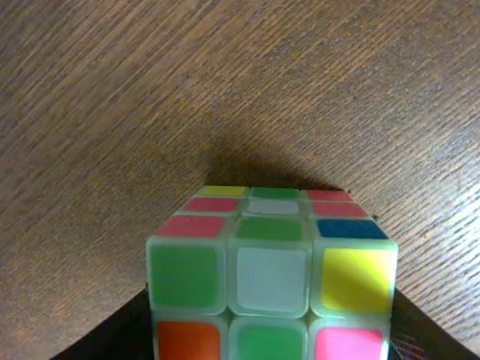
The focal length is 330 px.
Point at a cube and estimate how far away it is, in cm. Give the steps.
Pixel: (269, 243)
Opposite edges: (228, 265), (310, 268)
Apparent size = sqrt((310 - 228)^2 + (268 - 265)^2) = 82 px
Real size: about 1.8 cm
Depth = focal length * real size / apparent size = 330 * 1.8 / 82 = 7.2 cm
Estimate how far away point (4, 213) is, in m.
0.134
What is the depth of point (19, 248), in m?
0.137
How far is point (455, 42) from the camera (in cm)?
11.2
